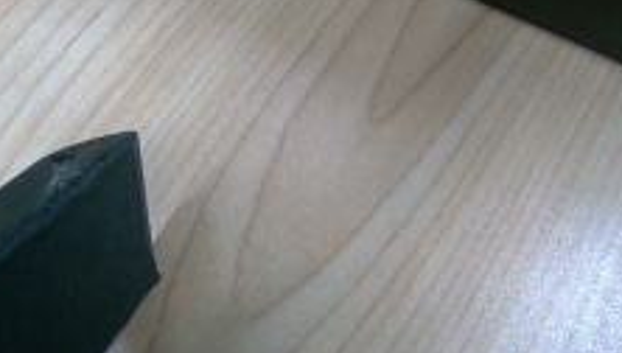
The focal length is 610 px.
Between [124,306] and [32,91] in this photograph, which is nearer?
[124,306]

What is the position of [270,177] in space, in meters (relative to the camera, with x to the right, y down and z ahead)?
(-0.006, 0.000, 0.103)

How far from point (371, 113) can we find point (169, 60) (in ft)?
0.127

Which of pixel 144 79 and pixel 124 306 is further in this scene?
pixel 144 79

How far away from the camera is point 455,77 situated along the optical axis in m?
0.107

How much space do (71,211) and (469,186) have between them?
0.195 feet

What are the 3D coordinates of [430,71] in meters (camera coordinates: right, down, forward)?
(0.022, -0.019, 0.108)

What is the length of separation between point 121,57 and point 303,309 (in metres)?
0.058

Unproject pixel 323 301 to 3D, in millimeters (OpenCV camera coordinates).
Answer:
(2, 19, 95)

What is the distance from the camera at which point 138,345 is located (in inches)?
3.77

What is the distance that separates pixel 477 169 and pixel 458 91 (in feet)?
0.050

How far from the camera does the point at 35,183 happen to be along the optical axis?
2.93 inches

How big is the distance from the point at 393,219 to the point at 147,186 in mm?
41

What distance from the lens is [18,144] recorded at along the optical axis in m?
0.111

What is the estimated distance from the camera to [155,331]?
9.6 centimetres

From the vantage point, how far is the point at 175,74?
0.371ft

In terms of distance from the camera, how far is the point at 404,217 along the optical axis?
3.88 inches

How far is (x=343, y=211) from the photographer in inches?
3.93

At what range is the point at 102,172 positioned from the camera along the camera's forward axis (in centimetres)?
7.7

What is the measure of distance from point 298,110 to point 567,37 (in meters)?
0.051
